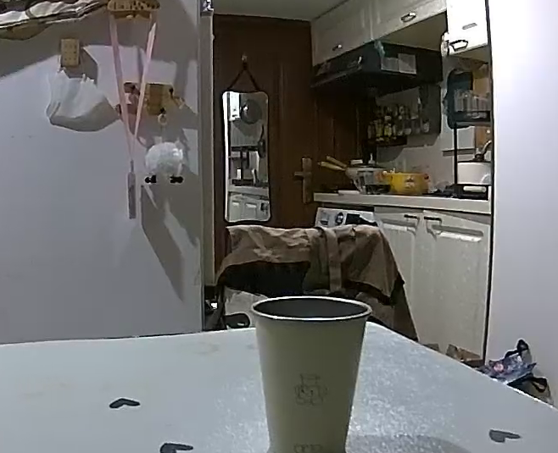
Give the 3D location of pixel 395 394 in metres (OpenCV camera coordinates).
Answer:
(0.109, 0.153, 0.562)

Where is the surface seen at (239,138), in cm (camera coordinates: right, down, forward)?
(-22.3, -51.7, 365.4)

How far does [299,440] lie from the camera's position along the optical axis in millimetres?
415

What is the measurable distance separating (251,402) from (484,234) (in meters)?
1.778

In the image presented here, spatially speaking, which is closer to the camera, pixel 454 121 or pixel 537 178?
pixel 537 178

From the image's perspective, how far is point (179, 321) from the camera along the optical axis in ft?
4.625

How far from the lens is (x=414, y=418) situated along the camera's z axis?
0.501m

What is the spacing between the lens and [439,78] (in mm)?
3169

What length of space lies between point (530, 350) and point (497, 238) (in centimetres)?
40.0

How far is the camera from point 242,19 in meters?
3.611

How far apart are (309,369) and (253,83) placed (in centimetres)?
338.5

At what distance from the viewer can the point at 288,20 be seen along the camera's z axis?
12.078 feet

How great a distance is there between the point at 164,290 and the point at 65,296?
224 mm

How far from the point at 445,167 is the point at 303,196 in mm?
938

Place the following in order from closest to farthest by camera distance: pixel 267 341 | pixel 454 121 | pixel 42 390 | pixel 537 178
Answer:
pixel 267 341 → pixel 42 390 → pixel 537 178 → pixel 454 121

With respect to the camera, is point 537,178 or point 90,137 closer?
point 90,137

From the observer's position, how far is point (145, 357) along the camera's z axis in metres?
0.681

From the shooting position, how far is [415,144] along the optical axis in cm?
341.1

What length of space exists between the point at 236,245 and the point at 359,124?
8.389ft

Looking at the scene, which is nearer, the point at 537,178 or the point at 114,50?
the point at 114,50

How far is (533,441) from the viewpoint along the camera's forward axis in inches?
17.54

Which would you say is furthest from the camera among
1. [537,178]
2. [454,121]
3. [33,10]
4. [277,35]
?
[277,35]

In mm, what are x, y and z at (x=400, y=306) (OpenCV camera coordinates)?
(297, 188, 1511)
